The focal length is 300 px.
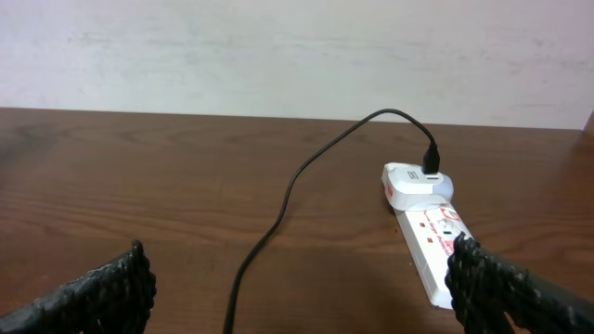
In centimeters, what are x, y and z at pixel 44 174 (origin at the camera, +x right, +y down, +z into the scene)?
(-36.0, 1.3, 42.9)

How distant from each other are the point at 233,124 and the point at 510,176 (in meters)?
0.473

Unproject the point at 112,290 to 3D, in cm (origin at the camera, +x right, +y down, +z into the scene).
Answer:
(-4.7, 3.3, 7.8)

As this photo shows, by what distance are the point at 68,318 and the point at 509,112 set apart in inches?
28.86

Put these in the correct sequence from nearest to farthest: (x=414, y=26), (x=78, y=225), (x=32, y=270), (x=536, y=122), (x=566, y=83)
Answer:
(x=32, y=270) → (x=78, y=225) → (x=414, y=26) → (x=566, y=83) → (x=536, y=122)

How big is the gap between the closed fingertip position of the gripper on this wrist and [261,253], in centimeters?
22.7

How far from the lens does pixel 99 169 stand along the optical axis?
44.3 cm

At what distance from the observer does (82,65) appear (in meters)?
0.578

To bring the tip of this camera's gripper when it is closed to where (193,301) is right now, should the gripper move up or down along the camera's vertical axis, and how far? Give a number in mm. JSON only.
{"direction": "down", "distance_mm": 84}

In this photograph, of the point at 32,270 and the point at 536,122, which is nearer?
the point at 32,270

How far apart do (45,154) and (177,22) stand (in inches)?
12.21

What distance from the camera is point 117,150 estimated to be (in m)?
0.491

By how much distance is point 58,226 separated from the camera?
0.339 meters

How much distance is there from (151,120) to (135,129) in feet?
0.153

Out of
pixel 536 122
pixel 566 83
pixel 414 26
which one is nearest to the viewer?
pixel 414 26

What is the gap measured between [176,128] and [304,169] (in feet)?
0.901

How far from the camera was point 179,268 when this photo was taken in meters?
0.293

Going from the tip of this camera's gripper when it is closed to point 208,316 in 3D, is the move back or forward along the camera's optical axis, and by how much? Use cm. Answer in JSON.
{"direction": "forward", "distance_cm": 15.6}

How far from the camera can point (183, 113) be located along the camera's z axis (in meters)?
0.626

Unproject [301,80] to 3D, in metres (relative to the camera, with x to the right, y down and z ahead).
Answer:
(0.014, -0.165, 0.581)

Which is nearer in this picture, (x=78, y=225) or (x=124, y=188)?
(x=78, y=225)

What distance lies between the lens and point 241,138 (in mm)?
535

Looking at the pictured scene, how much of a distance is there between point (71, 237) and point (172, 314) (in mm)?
166

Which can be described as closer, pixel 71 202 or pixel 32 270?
pixel 32 270

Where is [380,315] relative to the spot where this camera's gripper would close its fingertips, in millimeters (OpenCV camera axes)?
(73, 93, 160)

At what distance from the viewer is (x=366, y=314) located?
256mm

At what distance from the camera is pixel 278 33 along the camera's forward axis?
0.539 metres
